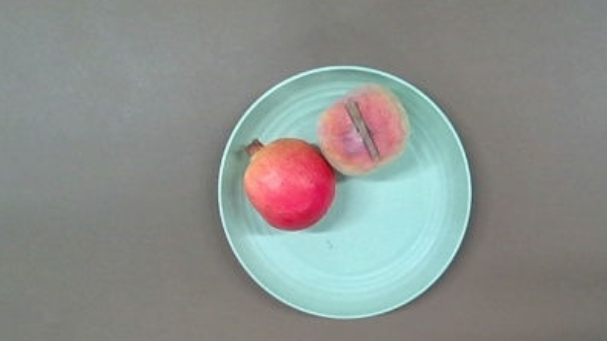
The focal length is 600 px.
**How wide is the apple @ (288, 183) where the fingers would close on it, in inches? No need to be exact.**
about 3 in

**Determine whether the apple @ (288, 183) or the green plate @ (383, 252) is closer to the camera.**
the apple

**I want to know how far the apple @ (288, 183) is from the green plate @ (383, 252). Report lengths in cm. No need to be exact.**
about 13 cm

